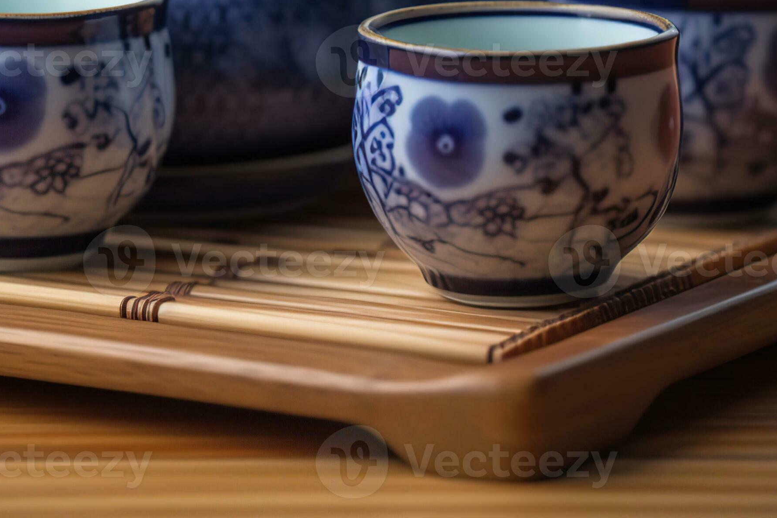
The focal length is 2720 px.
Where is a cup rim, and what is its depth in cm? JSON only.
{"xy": [510, 58], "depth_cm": 60.8}
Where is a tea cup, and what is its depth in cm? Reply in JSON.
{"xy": [518, 143], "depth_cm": 61.0}
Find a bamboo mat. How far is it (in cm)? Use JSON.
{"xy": [284, 266], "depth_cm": 68.0}
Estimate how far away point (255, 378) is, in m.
0.59
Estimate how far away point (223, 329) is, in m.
0.62
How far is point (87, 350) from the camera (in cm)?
60.9
